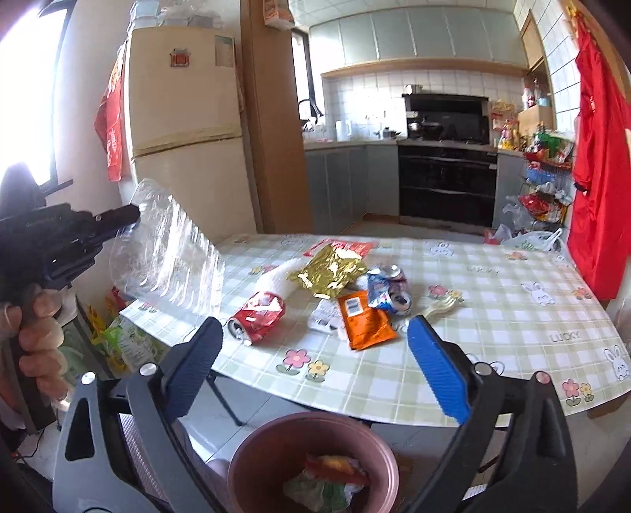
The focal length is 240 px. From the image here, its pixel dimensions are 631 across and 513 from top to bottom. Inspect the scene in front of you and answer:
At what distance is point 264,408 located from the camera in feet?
2.354

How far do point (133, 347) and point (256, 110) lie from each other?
115.5 cm

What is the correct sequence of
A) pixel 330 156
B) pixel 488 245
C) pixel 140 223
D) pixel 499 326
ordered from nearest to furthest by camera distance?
pixel 140 223 < pixel 499 326 < pixel 488 245 < pixel 330 156

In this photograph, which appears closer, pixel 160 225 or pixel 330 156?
pixel 160 225

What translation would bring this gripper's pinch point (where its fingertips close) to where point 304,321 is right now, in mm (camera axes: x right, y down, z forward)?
(-23, 86, 298)

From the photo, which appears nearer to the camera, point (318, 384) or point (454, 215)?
point (318, 384)

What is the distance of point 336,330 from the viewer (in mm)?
389

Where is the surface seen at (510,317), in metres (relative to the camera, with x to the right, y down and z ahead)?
(0.368, 0.122, 0.341)

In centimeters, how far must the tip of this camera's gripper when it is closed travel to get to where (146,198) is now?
18.5

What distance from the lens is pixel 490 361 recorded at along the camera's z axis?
0.271m

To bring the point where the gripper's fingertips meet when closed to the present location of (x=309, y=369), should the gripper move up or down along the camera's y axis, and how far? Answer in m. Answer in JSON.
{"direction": "down", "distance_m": 0.132}

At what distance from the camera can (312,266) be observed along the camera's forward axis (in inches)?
19.74

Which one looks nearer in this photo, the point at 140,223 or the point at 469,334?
the point at 140,223

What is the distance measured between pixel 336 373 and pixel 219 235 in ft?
2.440

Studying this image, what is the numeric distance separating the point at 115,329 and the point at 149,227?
0.936 metres

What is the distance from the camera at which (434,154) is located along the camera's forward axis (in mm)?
1763

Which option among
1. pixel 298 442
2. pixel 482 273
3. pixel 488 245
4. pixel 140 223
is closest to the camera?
pixel 140 223

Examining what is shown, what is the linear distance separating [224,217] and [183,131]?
374 millimetres

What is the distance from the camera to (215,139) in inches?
30.92

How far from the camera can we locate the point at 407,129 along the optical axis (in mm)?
2108

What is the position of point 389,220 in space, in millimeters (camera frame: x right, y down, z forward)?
(700, -308, 2246)

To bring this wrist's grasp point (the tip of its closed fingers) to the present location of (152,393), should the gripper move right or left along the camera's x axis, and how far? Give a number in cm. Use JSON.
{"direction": "left", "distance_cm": 5.5}

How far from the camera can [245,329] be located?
1.165 feet

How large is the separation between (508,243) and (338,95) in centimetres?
242.6

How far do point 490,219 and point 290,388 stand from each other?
2148 mm

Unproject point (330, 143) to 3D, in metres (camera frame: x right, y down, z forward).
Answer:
(0.096, -0.734, 1.514)

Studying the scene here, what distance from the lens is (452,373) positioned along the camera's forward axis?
68mm
